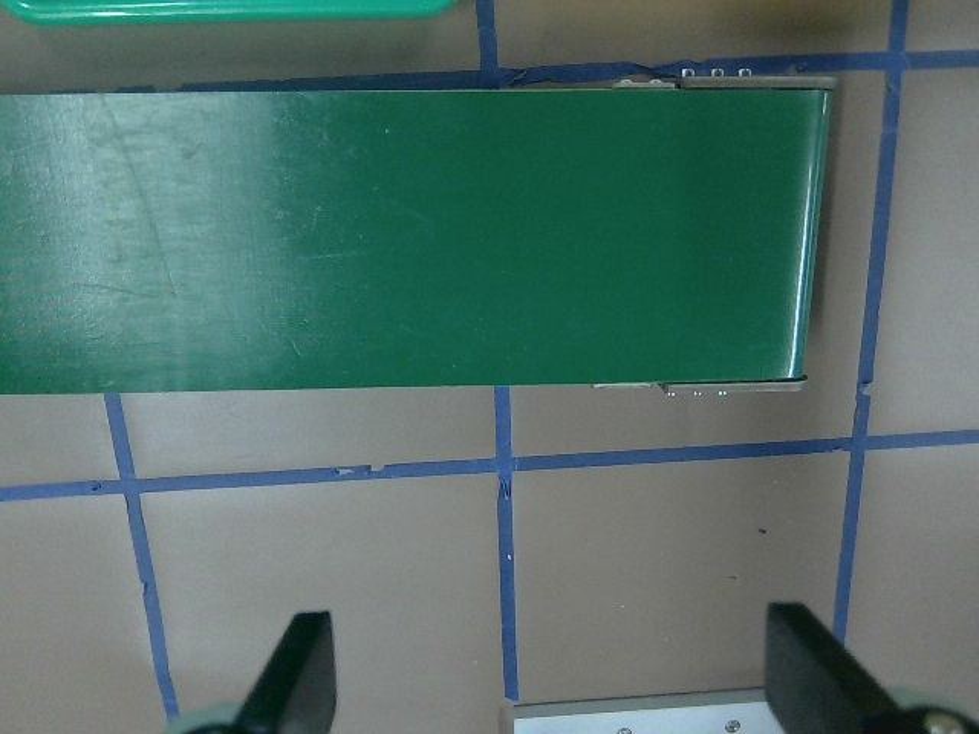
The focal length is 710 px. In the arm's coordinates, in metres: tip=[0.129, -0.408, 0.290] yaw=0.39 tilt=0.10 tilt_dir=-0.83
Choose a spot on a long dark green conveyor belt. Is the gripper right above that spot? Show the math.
Long dark green conveyor belt: at (225, 240)
Where the gripper would land: (501, 391)
Error right in the picture: about -0.138 m
Error up in the picture: about 0.083 m
Picture right, in the arm's axes = (cos(yaw), sin(yaw)) = (cos(0.39), sin(0.39)) = (0.925, 0.380)
Picture up, in the arm's axes = (-sin(yaw), cos(yaw)) = (-0.380, 0.925)
Move = error right * picture right + error up * picture up = -0.138 * (0.925, 0.380) + 0.083 * (-0.380, 0.925) = (-0.159, 0.024) m
Target = tip + move = (0.129, -0.408) + (-0.159, 0.024) = (-0.030, -0.384) m
Length of the move = sqrt((-0.159)^2 + 0.024^2) = 0.161 m
Lined up (within 0.02 m)? 0.161 >= 0.02, so no
